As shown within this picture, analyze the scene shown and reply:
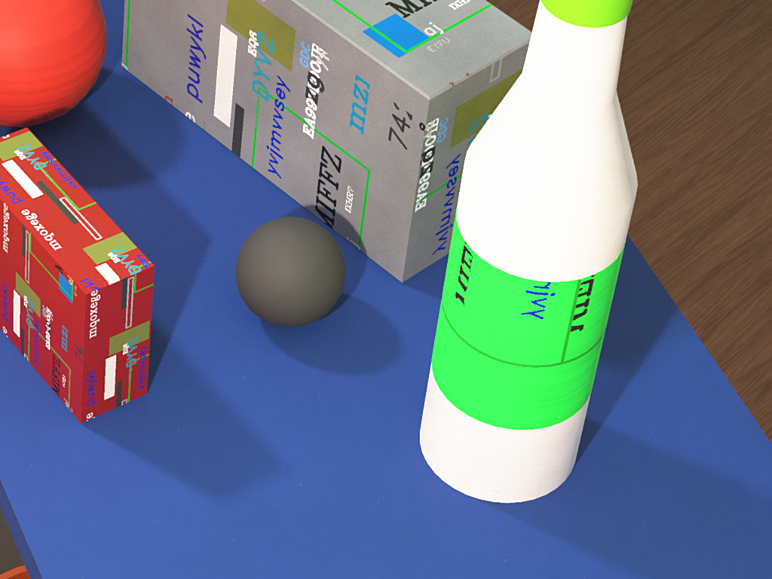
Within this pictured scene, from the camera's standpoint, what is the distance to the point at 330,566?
0.966 m

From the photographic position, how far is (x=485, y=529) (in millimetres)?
986

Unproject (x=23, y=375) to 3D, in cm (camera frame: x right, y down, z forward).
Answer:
(-13.7, 3.3, 101.7)

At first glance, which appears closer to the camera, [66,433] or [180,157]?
[66,433]

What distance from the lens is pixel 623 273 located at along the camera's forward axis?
109.2 cm

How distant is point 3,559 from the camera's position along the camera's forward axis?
1036 millimetres

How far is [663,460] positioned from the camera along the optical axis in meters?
1.020

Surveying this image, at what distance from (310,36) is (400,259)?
0.096 metres

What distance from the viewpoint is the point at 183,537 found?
3.177 feet

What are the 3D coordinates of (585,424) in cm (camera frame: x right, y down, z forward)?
(7.7, 5.2, 102.9)

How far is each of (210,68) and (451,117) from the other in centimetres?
12.6

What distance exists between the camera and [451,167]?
1.049 metres

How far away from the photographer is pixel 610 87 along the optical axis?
2.895 feet

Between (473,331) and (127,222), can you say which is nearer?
(473,331)

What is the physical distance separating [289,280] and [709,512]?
7.12 inches

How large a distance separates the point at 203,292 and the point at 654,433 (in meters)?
0.185
